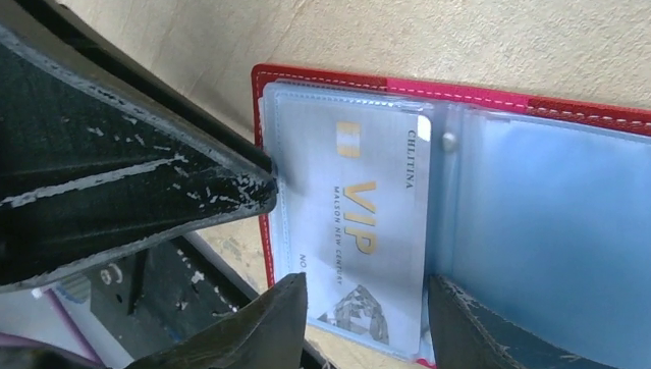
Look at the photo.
1. Estimate the camera's range to the spot at pixel (474, 195). Answer in mm.
124 mm
2. Estimate the camera's range to the spot at pixel (391, 194). Answer in mm.
138 mm
3. Estimate the camera's range to the spot at pixel (319, 344). Answer in mm.
202 mm
4. Estimate the camera's range to the spot at pixel (399, 294). Answer in mm.
148 mm
5. Estimate the camera's range to the spot at pixel (490, 179). Answer in mm.
119 mm
6. Estimate the camera's range to the spot at pixel (627, 104). Answer in mm.
100 mm
